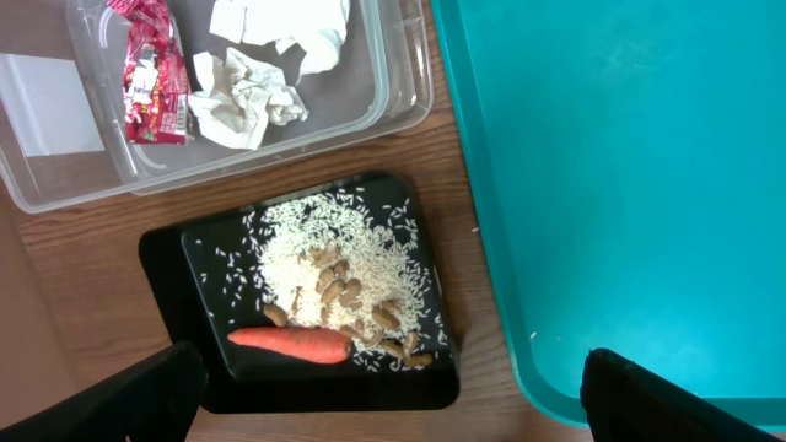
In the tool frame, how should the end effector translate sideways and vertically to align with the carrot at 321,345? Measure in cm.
left: 6 centimetres; down: 18 centimetres
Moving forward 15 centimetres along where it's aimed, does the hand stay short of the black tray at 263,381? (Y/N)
Y
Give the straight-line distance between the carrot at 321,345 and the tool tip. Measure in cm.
27 centimetres
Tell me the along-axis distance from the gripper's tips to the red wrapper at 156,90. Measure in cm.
27 centimetres
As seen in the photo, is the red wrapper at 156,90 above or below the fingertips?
above
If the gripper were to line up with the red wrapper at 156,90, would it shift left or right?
left
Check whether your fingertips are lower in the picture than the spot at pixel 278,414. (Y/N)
N
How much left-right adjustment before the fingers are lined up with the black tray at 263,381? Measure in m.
left: 0.13 metres
